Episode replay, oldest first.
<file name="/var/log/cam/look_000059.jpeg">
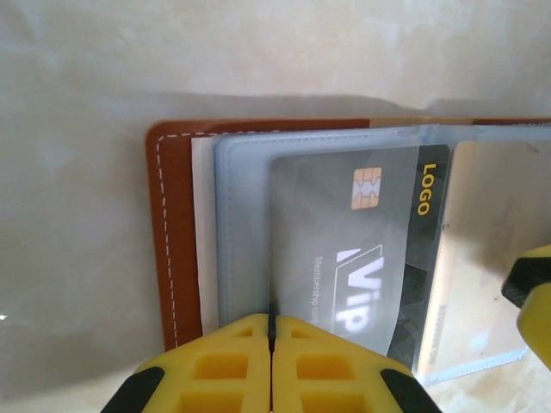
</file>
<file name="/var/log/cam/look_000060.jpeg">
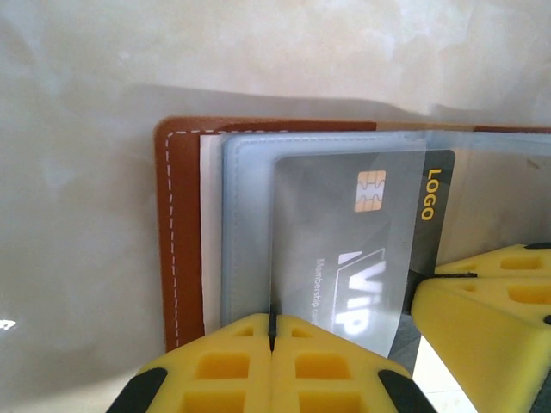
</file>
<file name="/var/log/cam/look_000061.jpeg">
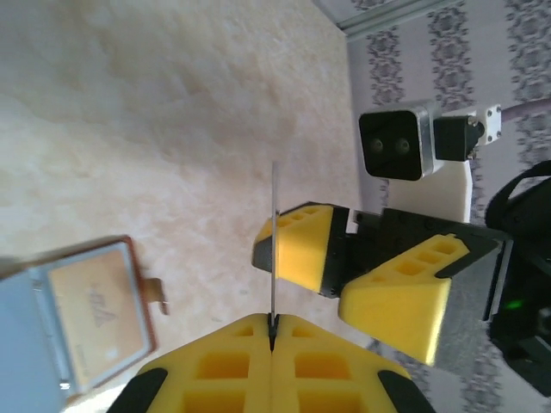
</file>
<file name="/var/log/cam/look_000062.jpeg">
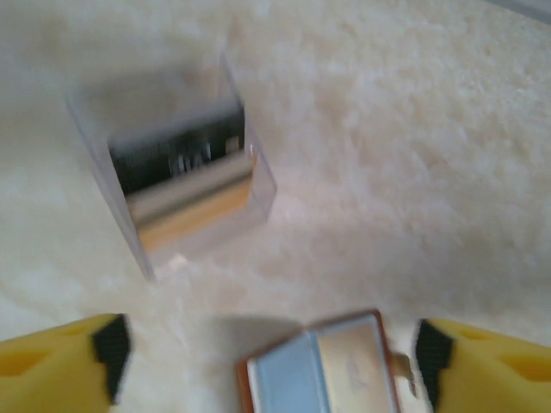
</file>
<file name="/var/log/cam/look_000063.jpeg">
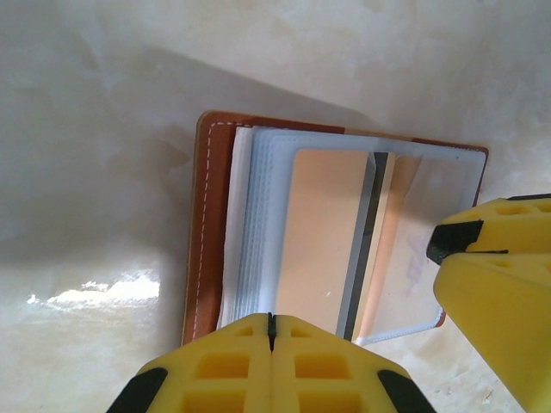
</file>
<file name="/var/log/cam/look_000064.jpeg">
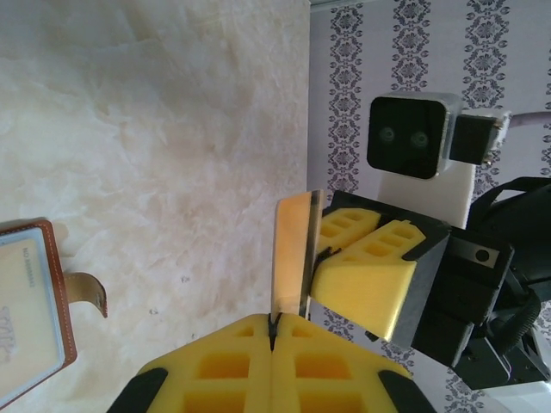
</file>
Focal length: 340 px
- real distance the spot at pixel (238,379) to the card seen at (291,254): 4.2 centimeters
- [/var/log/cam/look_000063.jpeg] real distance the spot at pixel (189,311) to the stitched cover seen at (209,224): 3.0 centimeters
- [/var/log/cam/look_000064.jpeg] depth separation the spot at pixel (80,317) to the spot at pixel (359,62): 48.5 centimeters
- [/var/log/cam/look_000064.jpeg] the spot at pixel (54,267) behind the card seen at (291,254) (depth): 12.5 centimeters
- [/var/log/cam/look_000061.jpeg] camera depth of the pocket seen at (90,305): 24.5 centimeters
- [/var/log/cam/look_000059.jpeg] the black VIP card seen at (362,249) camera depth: 9.6 centimeters
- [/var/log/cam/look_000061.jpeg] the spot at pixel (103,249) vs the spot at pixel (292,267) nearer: The spot at pixel (292,267)
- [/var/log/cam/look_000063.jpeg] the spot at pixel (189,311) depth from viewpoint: 10.5 centimeters
